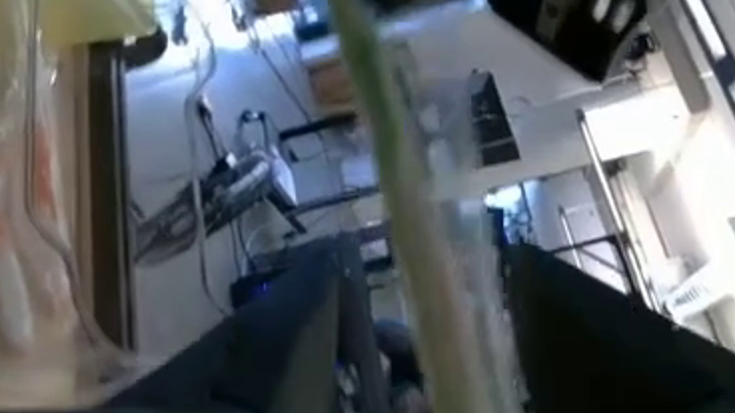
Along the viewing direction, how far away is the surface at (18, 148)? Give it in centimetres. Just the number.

35.6

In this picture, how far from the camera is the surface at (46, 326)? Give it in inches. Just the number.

14.5

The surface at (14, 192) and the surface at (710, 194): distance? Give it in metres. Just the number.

4.466

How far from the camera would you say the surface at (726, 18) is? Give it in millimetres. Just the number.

3734

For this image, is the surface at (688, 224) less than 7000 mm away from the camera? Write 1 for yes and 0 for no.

1

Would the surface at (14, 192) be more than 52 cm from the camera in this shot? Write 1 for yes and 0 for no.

0

